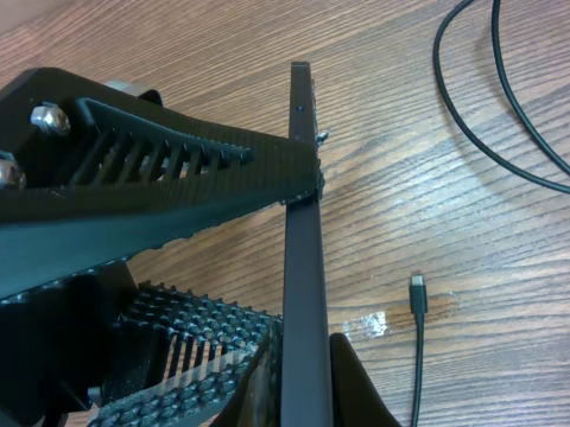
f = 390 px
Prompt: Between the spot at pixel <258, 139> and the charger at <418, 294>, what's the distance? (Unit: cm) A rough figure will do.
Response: 22

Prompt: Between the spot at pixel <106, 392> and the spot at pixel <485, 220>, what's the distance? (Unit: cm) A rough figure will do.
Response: 25

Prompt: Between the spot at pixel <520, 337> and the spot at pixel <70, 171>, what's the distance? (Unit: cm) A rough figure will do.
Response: 28

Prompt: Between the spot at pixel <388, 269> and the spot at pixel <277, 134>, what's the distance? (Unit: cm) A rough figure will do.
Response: 15

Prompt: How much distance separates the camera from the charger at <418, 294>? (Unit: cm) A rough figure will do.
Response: 28

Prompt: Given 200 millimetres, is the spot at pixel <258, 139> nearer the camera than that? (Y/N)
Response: Y

